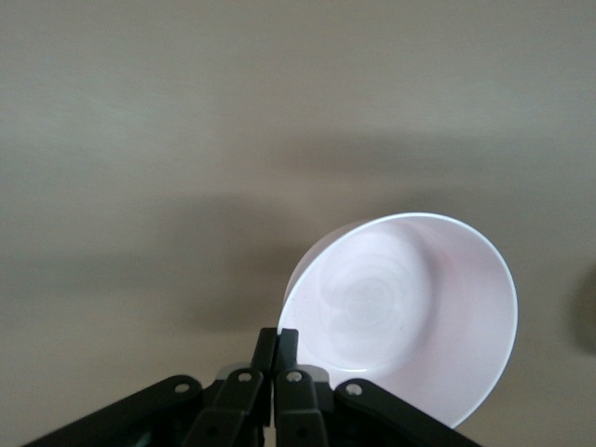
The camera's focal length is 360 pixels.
From where the camera sits, does the pink bowl seen at (410,307) lie nearer than the spot at pixel (494,284)?
no

Give me the depth of the spot at pixel (490,407). A rough figure will do.
37 centimeters

Let me know the depth of the spot at pixel (318,421). A rough figure will do.
9 centimeters

